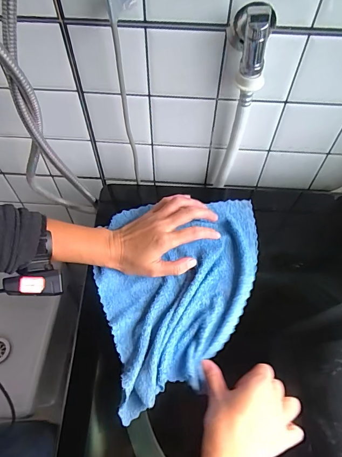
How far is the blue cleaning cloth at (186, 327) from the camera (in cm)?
48.0
